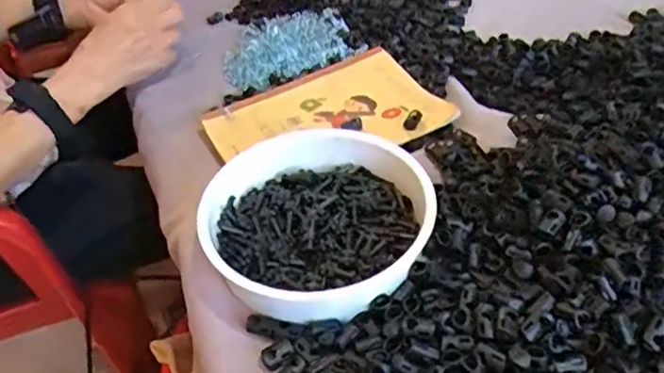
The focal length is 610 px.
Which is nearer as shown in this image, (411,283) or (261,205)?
(411,283)

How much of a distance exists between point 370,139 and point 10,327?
512 mm

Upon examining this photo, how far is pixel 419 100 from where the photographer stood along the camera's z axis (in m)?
0.591

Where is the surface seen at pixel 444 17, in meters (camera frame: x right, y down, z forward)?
(0.130, -0.195, 0.705)

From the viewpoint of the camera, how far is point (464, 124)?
548mm

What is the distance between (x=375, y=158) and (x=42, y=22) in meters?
0.444

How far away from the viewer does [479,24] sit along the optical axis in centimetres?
68.5

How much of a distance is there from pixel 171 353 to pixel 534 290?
15.26 inches

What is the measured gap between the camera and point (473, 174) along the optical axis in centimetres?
47.3

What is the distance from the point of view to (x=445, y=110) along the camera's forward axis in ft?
1.869

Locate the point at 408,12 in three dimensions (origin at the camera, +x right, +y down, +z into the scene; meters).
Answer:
(0.088, -0.199, 0.699)

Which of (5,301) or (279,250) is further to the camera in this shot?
(5,301)

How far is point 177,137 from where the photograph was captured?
2.013 ft

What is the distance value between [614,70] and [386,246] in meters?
0.324

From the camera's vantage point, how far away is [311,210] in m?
0.454

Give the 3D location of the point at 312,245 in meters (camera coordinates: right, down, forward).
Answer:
(-0.014, 0.042, 0.437)

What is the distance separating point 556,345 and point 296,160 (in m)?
0.244

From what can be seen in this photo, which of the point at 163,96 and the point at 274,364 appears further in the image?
the point at 163,96

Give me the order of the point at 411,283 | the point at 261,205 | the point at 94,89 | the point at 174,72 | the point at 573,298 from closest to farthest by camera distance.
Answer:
the point at 573,298, the point at 411,283, the point at 261,205, the point at 94,89, the point at 174,72

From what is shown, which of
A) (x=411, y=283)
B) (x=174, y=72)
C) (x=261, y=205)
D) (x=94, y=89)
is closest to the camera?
(x=411, y=283)

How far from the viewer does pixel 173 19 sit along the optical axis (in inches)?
27.28

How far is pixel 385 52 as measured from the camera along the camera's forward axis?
2.128 ft

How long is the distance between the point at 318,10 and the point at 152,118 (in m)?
0.226
